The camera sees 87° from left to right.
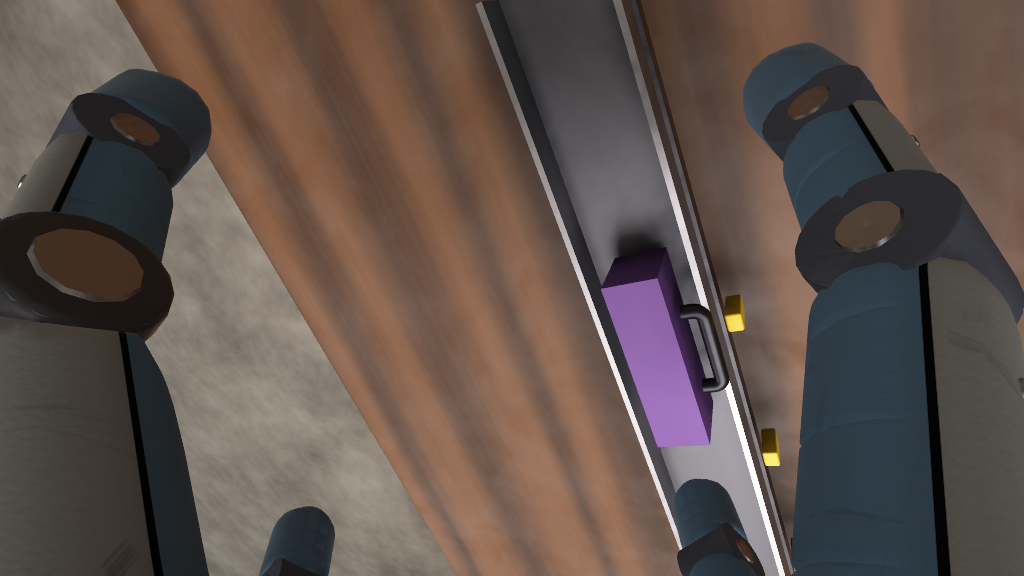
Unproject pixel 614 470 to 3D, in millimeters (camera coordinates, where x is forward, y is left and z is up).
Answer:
(304, -58, -103)

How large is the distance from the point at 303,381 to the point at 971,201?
5.329 feet

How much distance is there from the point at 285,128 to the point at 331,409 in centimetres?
146.1

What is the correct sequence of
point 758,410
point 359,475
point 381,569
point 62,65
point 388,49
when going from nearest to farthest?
1. point 388,49
2. point 758,410
3. point 62,65
4. point 359,475
5. point 381,569

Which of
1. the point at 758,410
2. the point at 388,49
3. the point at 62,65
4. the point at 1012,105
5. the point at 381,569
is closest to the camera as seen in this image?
the point at 1012,105

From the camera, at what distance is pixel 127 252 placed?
63mm

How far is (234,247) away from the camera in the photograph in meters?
1.410

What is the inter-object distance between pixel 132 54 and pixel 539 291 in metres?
1.400

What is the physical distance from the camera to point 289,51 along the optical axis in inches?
9.84

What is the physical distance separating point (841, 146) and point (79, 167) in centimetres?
10.1

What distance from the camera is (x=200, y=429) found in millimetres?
1937

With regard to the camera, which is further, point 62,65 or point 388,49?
point 62,65

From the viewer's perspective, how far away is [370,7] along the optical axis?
0.742 feet

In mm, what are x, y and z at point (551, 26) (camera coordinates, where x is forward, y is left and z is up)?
(195, -14, 95)

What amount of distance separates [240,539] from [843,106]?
8.912 ft

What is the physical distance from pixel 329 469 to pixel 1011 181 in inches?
73.44

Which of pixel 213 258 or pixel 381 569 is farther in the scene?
pixel 381 569

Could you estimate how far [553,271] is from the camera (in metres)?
0.256

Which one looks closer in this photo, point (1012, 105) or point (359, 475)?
point (1012, 105)

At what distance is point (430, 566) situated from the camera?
1827 millimetres

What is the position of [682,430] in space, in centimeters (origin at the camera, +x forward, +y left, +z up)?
(22.6, -7.2, -6.0)

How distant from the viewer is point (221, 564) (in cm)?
247.1

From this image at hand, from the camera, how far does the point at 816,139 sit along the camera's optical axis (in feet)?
0.258
